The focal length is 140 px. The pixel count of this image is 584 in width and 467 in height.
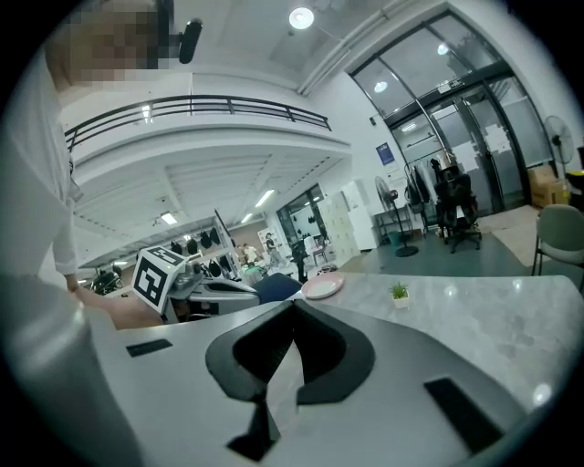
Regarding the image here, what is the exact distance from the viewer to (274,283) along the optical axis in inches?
39.32

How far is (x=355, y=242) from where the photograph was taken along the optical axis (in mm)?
3336

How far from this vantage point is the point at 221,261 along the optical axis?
1.854 m

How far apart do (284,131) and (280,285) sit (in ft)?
7.613

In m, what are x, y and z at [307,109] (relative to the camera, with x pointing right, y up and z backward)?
(0.410, 3.329, -3.002)

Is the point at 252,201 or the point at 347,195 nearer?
the point at 347,195

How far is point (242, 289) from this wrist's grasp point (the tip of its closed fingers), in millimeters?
152

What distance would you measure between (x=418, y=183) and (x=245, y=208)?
176.75 inches

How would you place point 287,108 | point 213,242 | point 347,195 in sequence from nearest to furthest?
1. point 213,242
2. point 287,108
3. point 347,195

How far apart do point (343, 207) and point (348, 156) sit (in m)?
1.320

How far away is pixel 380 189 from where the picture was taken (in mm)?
2019

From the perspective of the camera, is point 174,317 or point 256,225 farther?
point 256,225

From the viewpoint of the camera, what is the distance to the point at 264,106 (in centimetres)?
217.6

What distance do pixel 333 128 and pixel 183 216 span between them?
4650 millimetres

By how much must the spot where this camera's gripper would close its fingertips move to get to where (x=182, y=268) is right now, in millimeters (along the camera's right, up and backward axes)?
(-165, -3, -71)

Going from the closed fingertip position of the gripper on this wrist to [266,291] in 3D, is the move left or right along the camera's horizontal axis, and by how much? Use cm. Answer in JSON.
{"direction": "left", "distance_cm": 17.7}

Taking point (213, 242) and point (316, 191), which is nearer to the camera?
point (213, 242)

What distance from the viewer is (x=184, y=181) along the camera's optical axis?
6.976 feet

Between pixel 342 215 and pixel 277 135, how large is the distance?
2.410 meters

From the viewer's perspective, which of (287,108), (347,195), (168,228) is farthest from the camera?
(347,195)

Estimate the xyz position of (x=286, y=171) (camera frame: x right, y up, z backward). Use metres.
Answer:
(-0.179, 1.629, -3.466)

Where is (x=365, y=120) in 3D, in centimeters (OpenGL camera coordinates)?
(171.9, 264.9, -251.1)

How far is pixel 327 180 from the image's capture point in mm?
3841

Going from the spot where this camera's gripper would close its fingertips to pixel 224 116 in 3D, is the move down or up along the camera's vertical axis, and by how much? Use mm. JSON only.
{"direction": "up", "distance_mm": 1634}

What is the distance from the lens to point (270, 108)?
2213mm

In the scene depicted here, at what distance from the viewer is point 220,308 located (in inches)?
6.65

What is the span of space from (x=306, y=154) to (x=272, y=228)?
2.621 m
